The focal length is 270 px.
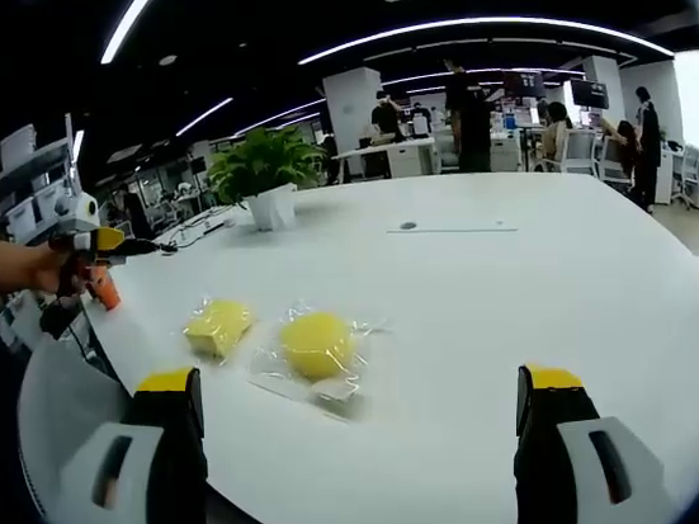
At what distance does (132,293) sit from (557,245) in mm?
1137

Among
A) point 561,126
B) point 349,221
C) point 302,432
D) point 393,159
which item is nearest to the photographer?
point 302,432

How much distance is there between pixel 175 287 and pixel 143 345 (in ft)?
0.82

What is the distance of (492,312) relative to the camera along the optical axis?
300 mm

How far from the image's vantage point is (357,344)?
0.32 m

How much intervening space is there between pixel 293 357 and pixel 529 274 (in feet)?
1.15

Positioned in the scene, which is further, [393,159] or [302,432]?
[393,159]

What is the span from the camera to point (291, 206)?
2.818 feet

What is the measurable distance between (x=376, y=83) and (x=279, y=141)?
5918 millimetres

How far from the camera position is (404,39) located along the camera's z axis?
11.800 ft

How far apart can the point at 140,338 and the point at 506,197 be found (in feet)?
3.21

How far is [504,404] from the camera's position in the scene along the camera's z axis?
19.0 centimetres

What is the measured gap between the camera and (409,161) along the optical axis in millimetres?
3147

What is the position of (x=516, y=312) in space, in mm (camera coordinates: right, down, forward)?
(210, 66, 285)

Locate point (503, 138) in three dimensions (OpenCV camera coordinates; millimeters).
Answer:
(1760, -1413, 2470)

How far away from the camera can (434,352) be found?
0.28 metres

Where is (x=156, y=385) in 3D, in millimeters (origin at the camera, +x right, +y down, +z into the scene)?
(-77, 49, 77)

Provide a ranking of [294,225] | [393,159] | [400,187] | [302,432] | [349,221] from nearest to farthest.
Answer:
[302,432]
[349,221]
[294,225]
[400,187]
[393,159]

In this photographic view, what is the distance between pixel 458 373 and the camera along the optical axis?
24.0 cm

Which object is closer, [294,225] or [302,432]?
[302,432]

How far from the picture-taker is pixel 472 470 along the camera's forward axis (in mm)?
146

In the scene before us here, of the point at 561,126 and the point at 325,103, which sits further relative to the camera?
the point at 325,103

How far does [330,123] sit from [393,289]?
240.38 inches
